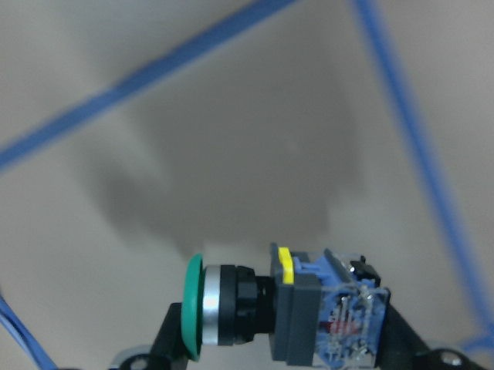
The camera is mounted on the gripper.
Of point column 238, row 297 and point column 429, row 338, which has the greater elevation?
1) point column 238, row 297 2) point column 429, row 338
1

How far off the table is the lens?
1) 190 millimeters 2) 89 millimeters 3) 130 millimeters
1

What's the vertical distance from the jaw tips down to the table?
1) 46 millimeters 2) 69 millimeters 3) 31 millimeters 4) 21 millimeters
1

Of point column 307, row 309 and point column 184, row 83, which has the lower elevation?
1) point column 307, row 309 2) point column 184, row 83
2

